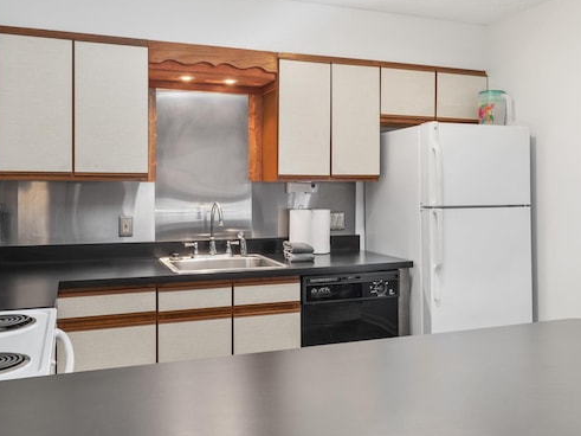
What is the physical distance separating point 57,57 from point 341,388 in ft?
8.18

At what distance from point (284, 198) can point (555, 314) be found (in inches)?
69.9

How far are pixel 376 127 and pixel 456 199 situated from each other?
683 mm

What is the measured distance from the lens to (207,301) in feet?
9.02

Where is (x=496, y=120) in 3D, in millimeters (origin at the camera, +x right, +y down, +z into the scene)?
(1318, -627, 3509)

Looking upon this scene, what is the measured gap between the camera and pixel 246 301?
282cm

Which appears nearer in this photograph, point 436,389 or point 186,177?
point 436,389

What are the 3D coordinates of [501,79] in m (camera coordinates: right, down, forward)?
(1.41, -0.92, 3.66)

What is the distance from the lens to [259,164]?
345 centimetres

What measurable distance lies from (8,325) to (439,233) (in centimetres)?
220

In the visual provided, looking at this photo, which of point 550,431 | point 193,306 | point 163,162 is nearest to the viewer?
point 550,431

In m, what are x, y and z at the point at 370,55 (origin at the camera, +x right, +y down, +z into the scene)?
(0.51, -1.04, 3.45)

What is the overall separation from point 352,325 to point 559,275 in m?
1.28

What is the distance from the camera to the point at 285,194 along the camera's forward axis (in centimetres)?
358

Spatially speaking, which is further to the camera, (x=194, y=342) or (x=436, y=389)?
(x=194, y=342)

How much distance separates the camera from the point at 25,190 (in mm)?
2953

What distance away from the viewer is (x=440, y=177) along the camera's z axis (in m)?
3.05

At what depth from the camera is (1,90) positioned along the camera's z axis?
8.63ft

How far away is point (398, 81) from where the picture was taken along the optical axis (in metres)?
3.48

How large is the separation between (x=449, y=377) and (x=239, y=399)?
375 millimetres

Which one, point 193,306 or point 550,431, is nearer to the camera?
point 550,431

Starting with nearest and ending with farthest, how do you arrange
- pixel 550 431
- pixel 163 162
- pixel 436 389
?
pixel 550 431 → pixel 436 389 → pixel 163 162

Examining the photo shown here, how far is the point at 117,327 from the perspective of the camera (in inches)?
102
